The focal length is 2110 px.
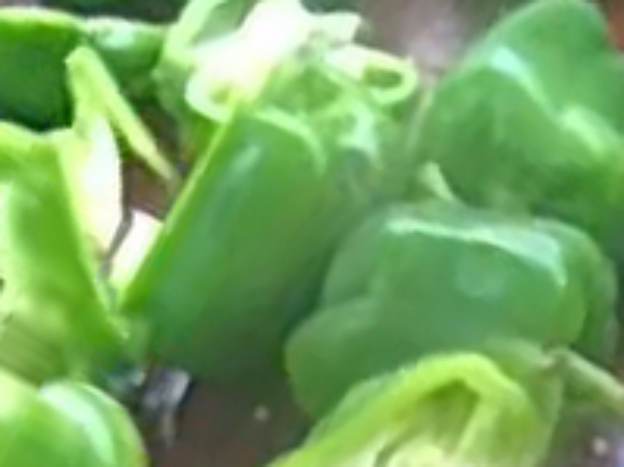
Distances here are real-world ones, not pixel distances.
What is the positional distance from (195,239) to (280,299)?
3.0cm

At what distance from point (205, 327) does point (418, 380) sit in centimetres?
9.4

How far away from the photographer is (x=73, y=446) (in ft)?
1.640

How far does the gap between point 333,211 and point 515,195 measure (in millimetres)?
60

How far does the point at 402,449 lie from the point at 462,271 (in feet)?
0.191

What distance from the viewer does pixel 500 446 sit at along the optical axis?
56.4cm

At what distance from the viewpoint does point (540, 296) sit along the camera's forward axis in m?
0.582

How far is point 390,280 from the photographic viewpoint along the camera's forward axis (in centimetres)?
59.1

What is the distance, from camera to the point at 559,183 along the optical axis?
63.8cm

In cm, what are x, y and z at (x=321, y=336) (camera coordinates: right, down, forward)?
(0.3, 2.9, 60.1)

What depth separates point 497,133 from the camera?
0.642 meters

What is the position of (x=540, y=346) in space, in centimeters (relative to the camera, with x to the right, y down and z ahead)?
(6.2, 3.1, 57.5)

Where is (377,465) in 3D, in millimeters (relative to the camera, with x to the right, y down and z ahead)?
(17, 60, 550)

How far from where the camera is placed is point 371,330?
23.38 inches

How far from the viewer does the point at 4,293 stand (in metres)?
0.658

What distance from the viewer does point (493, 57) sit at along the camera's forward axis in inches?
25.37
